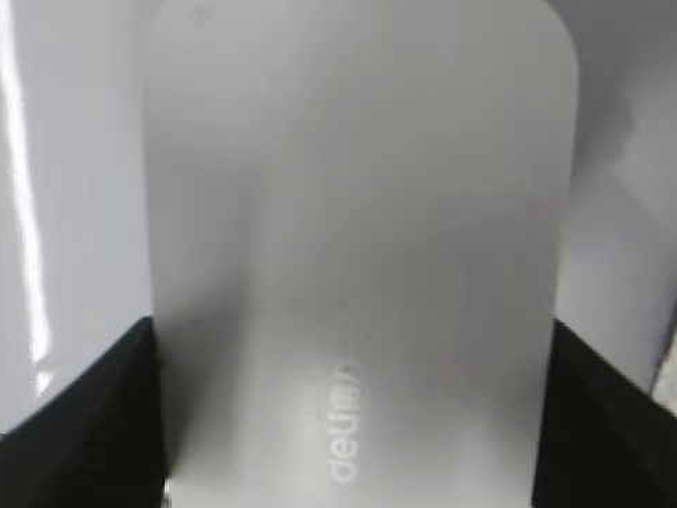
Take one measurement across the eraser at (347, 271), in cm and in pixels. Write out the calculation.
Physical span: about 6.0 cm
Endpoints: (152, 271), (555, 271)
Span in the image = 555 - 152 = 403 px
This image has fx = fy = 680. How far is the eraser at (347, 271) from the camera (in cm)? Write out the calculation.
Depth = focal length * physical span / span in the image = 680 * 6.0 / 403 = 10.1 cm
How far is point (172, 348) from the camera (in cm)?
10.4
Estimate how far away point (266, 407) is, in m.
0.108
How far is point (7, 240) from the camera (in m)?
0.182
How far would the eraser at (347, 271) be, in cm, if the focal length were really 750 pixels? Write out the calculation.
Depth = focal length * physical span / span in the image = 750 * 6.0 / 403 = 11.2 cm
